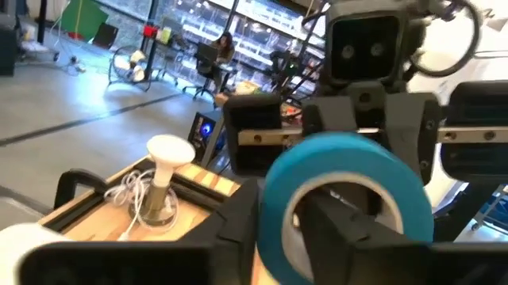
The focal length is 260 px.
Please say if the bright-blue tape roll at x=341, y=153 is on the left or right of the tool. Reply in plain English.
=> For alignment with the bright-blue tape roll at x=341, y=153, the direction of travel is right.
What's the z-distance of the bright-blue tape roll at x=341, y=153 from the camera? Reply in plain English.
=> In this image, the depth of the bright-blue tape roll at x=341, y=153 is roughly 0.083 meters.
